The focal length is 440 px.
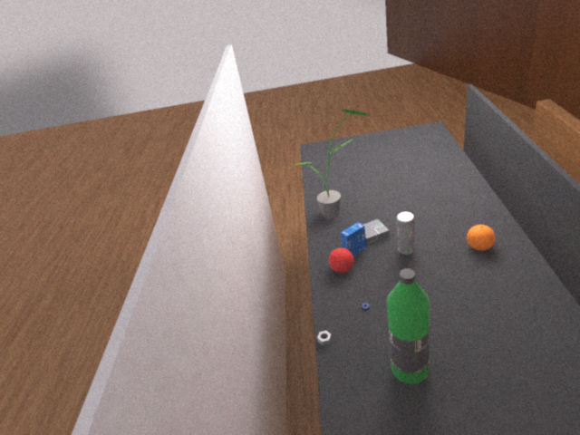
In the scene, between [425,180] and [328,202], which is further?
[425,180]

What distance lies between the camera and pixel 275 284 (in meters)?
2.142

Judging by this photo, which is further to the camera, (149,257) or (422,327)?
(422,327)

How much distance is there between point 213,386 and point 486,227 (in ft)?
2.971

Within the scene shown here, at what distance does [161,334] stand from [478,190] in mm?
1288

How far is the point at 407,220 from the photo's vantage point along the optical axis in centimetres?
132.3

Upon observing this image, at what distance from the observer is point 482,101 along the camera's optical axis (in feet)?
6.155

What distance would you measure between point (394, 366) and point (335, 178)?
3.151 feet

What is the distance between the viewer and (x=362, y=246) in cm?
144.3

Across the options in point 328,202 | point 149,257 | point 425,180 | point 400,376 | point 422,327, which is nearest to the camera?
point 149,257

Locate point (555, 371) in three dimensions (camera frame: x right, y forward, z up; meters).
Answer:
(0.603, 1.003, -0.348)

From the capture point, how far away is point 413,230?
4.432ft

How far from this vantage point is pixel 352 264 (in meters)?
1.357

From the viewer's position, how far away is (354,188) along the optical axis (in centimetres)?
176.8

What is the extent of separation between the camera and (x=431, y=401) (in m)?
0.996

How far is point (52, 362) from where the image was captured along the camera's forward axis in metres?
2.380

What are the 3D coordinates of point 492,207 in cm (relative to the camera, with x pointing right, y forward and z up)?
(69.5, 151.6, 3.3)

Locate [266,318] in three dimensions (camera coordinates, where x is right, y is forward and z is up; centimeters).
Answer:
(-9.3, 177.1, -40.5)

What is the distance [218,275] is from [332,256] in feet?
1.243

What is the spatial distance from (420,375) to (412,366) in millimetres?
46

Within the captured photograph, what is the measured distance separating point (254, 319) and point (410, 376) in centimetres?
63.6

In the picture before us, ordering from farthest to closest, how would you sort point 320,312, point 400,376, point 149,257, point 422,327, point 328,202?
point 328,202, point 320,312, point 400,376, point 422,327, point 149,257
